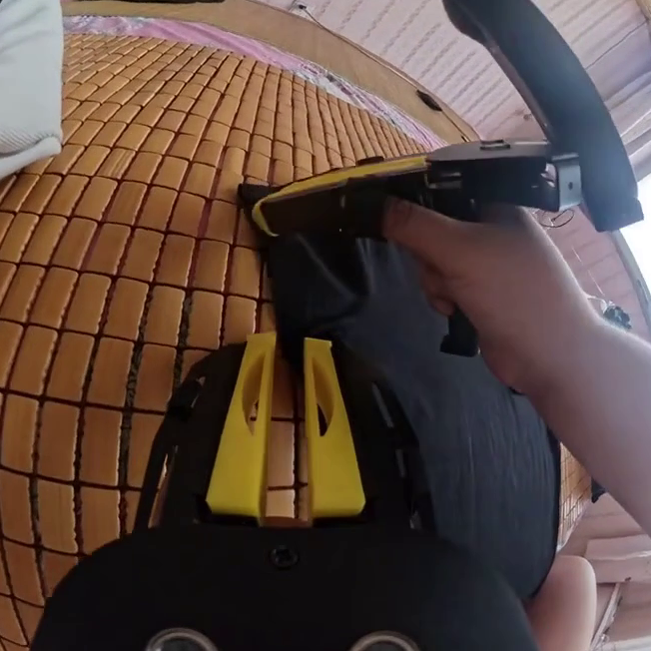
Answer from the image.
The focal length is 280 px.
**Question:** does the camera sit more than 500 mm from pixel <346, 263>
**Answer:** no

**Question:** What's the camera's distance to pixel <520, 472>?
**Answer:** 31.8 cm

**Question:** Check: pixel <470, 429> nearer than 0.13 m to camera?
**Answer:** no

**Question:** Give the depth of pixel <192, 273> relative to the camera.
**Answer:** 18.3 cm

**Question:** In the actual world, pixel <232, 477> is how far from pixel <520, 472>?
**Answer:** 43.5 cm

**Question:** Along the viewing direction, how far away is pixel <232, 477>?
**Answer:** 6.2 cm

